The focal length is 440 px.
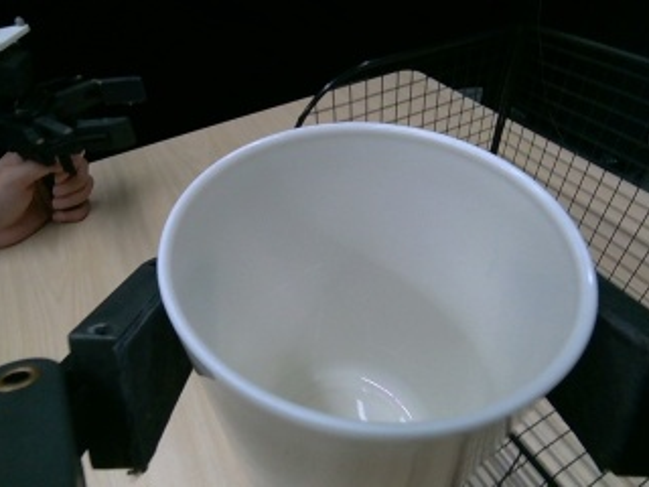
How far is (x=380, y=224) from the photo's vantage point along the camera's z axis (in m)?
0.098

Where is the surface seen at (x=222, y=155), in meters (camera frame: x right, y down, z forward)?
(-0.122, -0.105, 0.523)

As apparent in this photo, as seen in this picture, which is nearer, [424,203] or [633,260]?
[424,203]

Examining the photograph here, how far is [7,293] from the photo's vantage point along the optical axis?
37.7 cm

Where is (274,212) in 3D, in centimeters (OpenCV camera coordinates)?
(-1.0, -0.6, 9.0)

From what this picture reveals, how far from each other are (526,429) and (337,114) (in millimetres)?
431

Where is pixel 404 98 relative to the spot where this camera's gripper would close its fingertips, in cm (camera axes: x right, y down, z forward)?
(10.4, -20.5, 49.2)

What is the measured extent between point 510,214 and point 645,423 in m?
0.037

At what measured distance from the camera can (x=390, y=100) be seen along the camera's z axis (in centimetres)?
60.5

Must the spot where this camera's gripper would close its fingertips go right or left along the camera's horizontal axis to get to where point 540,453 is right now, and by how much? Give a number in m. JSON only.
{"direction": "right", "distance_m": 0.123}

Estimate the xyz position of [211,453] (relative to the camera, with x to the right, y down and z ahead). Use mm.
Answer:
(-70, 131, 273)

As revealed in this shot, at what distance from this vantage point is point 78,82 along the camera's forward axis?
1.370ft

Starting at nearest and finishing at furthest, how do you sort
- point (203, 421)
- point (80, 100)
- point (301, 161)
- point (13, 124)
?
point (301, 161)
point (203, 421)
point (13, 124)
point (80, 100)

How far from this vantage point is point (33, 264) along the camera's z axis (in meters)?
0.401

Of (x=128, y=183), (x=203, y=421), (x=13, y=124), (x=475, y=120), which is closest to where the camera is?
(x=203, y=421)

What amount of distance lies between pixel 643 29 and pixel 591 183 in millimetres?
1299

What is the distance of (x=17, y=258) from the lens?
408mm

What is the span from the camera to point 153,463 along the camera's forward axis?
269mm

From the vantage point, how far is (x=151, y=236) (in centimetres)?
42.4

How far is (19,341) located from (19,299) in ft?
0.163

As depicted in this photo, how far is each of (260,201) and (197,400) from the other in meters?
0.251

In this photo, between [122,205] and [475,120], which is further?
[475,120]

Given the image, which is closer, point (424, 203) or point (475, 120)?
point (424, 203)

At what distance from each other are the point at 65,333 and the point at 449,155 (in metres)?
0.356

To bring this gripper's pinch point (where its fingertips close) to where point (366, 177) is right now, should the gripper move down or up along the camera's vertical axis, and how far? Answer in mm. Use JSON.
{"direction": "up", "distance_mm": 20}

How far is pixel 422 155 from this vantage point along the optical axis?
0.086m

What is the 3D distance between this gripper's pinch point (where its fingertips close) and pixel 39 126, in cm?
35.5
